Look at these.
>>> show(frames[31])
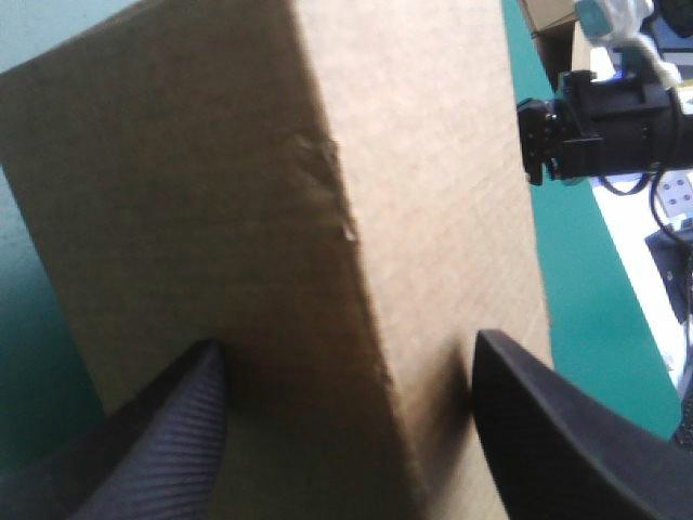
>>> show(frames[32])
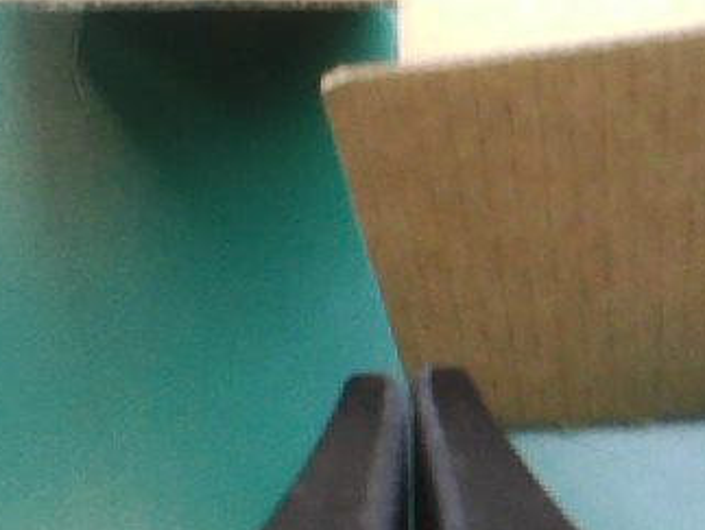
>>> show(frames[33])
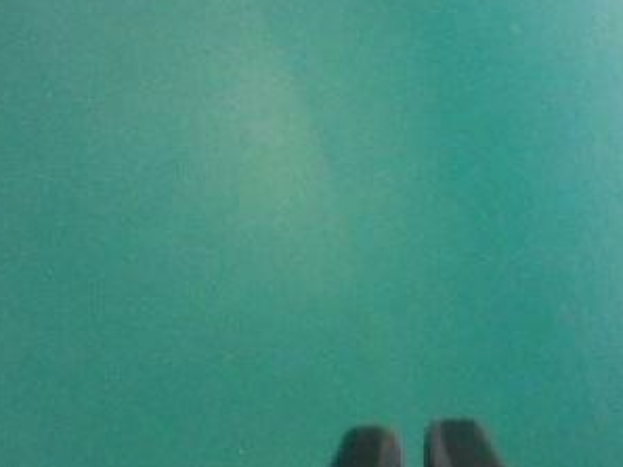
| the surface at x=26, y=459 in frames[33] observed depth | 364 mm. |
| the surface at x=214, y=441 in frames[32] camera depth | 237 mm. |
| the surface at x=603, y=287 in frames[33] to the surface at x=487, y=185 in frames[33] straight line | 49 mm. |
